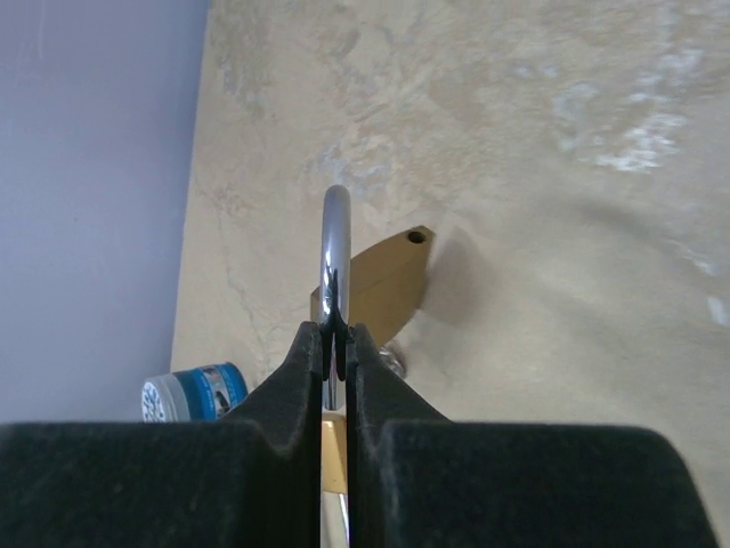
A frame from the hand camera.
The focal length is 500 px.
The camera is separated from the spot at pixel [416, 175] by 24.9 centimeters.
Along the camera's viewing axis, the spot at pixel [529, 418] is 21.1 centimeters out.
The range from the camera to the spot at pixel [583, 279] is 19.0 centimeters.
Seen from the camera, of the spot at pixel [19, 194] and the spot at pixel [681, 370] the further one is the spot at pixel [19, 194].
Along the camera's viewing axis, the spot at pixel [31, 216] is 43.2 centimeters out.
